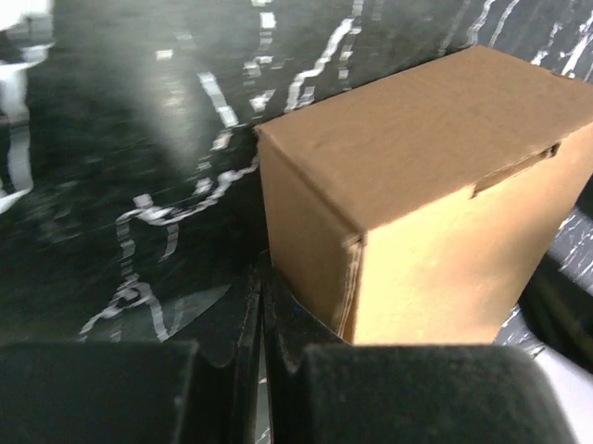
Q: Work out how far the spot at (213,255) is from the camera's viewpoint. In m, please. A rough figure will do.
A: 0.14
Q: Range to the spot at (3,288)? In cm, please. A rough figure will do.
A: 10
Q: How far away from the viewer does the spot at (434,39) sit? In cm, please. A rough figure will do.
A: 13
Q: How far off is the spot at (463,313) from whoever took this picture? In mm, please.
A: 147
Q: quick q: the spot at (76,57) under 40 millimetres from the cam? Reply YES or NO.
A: NO
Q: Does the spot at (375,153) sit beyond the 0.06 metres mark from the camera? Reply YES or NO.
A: YES
